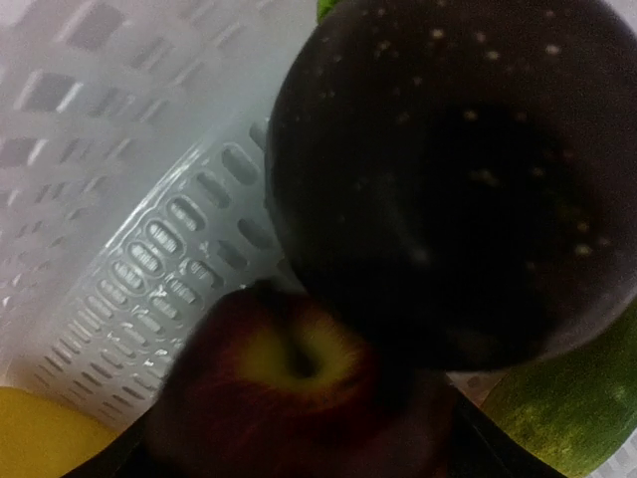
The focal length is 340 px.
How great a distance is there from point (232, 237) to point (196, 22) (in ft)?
0.190

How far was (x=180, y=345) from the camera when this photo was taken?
0.107m

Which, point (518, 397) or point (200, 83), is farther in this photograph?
point (518, 397)

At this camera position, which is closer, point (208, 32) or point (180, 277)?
point (208, 32)

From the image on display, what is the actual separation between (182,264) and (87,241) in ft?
0.104

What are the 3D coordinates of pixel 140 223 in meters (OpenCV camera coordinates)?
(-0.047, -0.005, 0.087)

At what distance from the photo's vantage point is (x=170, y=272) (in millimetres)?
94

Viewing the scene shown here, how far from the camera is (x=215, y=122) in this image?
7.9 centimetres

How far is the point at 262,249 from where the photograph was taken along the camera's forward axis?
0.311 feet

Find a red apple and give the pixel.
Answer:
(299, 369)

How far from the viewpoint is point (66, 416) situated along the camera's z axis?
111mm

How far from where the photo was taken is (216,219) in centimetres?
8.9

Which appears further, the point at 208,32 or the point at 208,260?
the point at 208,260

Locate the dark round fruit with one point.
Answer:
(448,189)

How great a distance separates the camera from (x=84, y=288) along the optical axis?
0.309 feet

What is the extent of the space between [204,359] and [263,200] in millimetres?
43

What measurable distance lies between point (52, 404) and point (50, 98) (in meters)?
0.130

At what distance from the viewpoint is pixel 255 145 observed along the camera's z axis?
0.082 metres

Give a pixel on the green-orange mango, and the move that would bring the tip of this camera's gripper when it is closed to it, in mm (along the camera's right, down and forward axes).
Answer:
(582, 408), offset (91, 4, -14)

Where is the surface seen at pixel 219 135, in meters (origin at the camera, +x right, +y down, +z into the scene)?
(-0.023, -0.026, 0.080)
